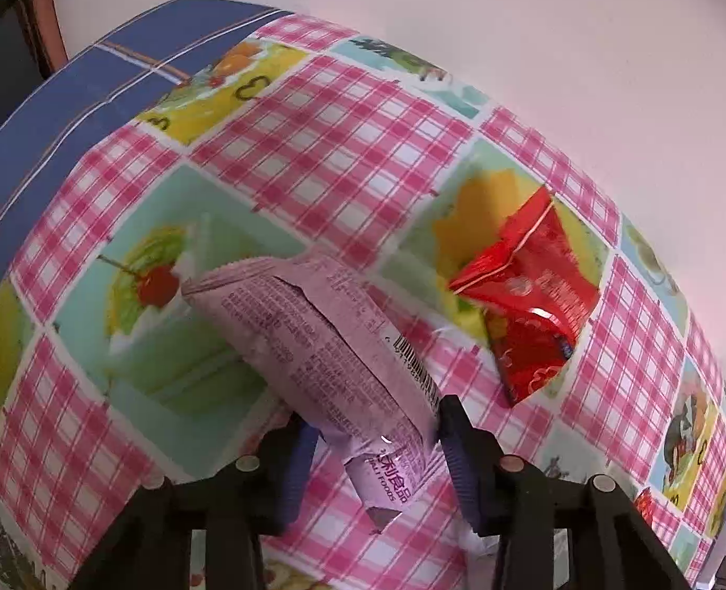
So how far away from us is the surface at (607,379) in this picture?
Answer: About 13.8 centimetres.
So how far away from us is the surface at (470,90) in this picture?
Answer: About 16.4 centimetres.
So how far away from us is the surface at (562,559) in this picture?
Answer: About 10.5 centimetres.
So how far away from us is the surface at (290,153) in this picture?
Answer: About 14.5 centimetres.
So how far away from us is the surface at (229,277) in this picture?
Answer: About 8.3 centimetres.
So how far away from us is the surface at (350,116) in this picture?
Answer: About 15.4 centimetres.
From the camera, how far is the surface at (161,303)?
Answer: About 11.5 centimetres.
